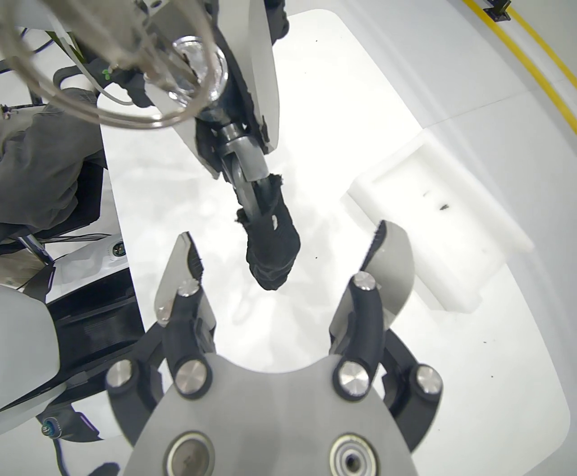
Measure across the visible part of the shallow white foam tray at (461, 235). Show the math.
Actual size: about 25.9 cm
Edge pixels: (386, 158), (490, 277)
Apparent size = sqrt((490 - 386)^2 + (277 - 158)^2) = 158 px
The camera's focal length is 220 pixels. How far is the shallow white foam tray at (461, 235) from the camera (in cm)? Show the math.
Depth = focal length * actual size / apparent size = 220 * 25.9 / 158 = 36.1 cm
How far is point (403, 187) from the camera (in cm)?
36.4
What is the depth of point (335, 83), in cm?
43.9
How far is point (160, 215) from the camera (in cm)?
39.2
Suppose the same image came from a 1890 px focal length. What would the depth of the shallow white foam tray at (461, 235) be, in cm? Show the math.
Depth = focal length * actual size / apparent size = 1890 * 25.9 / 158 = 309.8 cm
